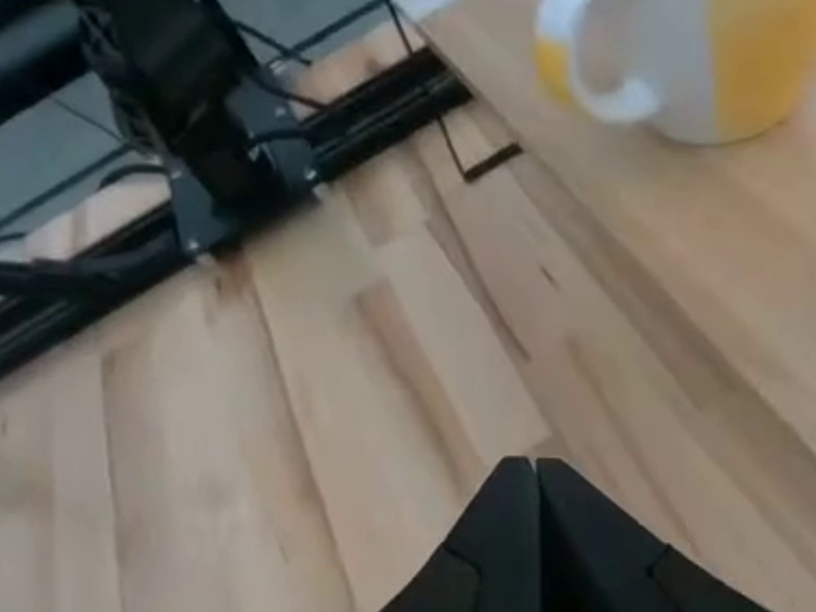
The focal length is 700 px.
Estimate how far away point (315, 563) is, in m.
0.392
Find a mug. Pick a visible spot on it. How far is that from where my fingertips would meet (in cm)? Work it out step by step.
Where the fingertips would meet: at (547, 486), depth ≈ 10.9 cm
Mug: at (730, 24), depth ≈ 20.8 cm
Ahead = object depth - fingertip depth = 20.8 - 10.9 = 9.9 cm
Right of the fingertips ≈ 6.4 cm
Down from the fingertips ≈ -12.0 cm
Distance = √(ahead² + right² + down²) = √(9.9² + 6.4² + (-12.0)²) = 16.8 cm
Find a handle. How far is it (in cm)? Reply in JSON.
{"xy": [623, 107], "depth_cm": 23.2}
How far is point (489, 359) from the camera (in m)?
0.429
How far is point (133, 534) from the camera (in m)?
0.444
